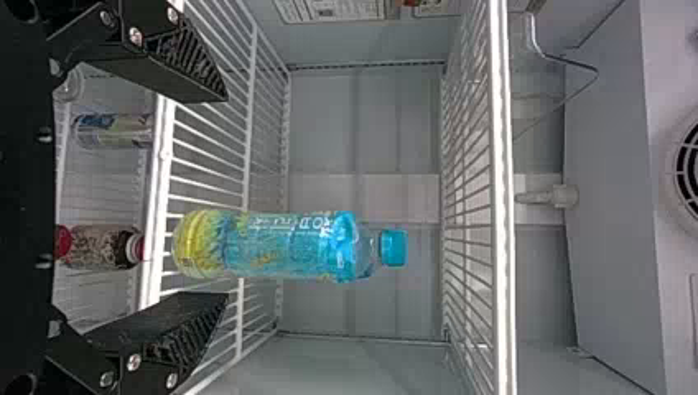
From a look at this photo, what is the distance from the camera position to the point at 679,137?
1.197 feet

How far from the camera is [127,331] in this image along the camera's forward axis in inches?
4.92

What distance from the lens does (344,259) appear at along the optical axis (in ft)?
0.97

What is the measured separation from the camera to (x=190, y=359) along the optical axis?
143 millimetres

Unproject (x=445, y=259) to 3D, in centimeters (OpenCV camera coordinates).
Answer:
(14.8, 10.4, 58.5)

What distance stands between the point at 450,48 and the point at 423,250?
13.08 inches

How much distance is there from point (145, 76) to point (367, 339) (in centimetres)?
51.9

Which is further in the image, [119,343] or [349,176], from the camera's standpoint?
[349,176]

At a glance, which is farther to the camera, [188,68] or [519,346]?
[519,346]

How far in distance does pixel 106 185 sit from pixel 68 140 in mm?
119

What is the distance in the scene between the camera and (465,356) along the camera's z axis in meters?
0.43

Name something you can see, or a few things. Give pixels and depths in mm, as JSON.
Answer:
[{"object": "blue-capped bottle", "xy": [280, 246], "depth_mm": 302}]

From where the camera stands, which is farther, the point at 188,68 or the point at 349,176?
the point at 349,176

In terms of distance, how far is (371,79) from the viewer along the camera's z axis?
647 mm

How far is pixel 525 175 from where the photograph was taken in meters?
0.59

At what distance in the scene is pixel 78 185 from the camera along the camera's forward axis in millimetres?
581

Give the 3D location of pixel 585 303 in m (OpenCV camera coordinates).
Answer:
(0.335, 0.157, 0.516)

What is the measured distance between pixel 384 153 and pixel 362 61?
6.41 inches
